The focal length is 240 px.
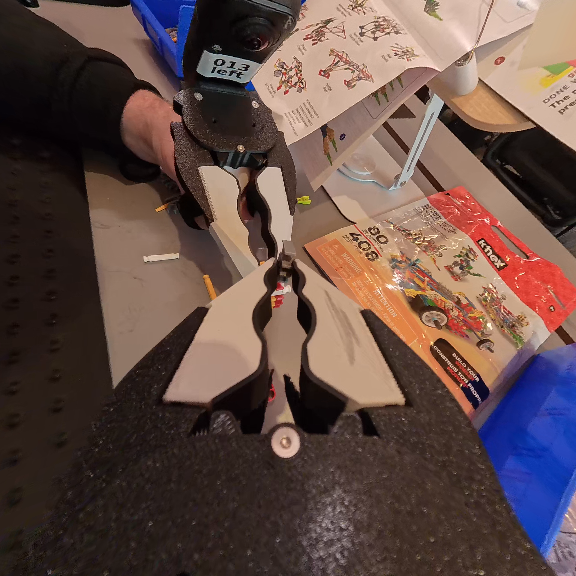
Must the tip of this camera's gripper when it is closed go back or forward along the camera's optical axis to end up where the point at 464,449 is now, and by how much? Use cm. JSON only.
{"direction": "back", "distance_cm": 9.8}

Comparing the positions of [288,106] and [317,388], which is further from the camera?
[288,106]

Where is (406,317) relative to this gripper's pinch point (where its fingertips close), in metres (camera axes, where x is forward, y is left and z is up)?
(0.112, -0.129, -0.047)

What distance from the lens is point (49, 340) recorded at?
0.595 ft

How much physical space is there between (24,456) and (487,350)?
40.7 centimetres

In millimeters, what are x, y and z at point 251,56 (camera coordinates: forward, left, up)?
(152, 23, 145)

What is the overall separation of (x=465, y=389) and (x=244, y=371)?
0.262 metres

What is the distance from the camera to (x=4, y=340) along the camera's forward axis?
17.5 cm

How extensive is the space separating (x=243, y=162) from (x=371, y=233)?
0.200 metres

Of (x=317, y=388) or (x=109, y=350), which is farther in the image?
(x=109, y=350)

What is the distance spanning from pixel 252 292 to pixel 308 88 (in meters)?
0.214

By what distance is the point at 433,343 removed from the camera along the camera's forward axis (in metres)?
0.260

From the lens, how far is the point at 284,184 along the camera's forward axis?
20.0cm

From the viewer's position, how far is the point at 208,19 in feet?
0.412

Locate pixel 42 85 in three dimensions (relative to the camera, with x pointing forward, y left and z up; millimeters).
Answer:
(227, 230, 190)

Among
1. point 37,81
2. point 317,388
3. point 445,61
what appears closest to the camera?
point 317,388

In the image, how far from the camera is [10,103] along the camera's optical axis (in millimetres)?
235

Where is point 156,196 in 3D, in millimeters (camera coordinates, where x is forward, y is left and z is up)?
(288, 157, 109)

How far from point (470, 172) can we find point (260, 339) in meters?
0.583

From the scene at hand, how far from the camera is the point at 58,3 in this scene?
0.432 meters

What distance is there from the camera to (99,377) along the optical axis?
0.186m

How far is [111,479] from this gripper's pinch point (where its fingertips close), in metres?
0.122

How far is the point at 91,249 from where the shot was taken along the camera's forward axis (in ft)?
0.781

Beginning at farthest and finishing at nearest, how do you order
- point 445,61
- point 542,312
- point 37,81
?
point 542,312
point 37,81
point 445,61

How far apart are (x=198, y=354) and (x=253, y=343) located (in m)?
0.017

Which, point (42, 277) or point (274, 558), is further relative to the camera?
point (42, 277)

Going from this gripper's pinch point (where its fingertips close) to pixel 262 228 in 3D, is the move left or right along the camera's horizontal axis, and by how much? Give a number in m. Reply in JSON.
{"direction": "left", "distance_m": 0.022}
